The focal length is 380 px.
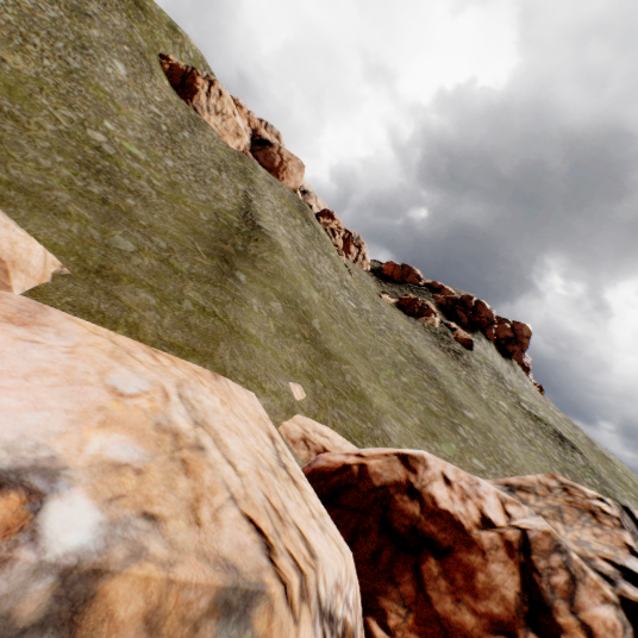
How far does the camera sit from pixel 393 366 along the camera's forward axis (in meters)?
30.4

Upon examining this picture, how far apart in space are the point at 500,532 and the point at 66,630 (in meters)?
9.56

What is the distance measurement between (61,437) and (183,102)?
5674cm

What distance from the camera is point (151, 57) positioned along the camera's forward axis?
49036 mm

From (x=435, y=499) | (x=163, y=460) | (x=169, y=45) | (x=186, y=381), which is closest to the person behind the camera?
(x=163, y=460)

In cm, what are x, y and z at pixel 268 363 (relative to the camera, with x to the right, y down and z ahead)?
(-226, 198, 1746)

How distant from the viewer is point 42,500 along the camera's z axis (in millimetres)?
2268

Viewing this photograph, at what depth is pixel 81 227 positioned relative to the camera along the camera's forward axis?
1694cm

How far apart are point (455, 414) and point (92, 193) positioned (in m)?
27.5

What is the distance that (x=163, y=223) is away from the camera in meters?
22.3

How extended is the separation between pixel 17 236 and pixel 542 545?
1661cm

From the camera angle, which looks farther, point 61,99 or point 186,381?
point 61,99

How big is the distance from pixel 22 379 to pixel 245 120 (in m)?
82.4

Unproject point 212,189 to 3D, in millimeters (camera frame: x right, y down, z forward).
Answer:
(-9235, -11328, 33123)

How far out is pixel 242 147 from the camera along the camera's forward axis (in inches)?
2113

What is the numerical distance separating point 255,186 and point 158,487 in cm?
4396

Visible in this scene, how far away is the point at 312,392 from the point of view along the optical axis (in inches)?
731

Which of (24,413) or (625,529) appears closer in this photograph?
(24,413)

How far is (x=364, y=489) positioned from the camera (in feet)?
28.5

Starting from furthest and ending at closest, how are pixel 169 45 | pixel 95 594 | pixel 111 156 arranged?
pixel 169 45 > pixel 111 156 > pixel 95 594

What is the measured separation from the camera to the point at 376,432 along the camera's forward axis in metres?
18.9

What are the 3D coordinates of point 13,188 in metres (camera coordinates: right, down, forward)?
(-12.74, -5.49, 16.22)

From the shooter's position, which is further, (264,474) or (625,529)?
(625,529)
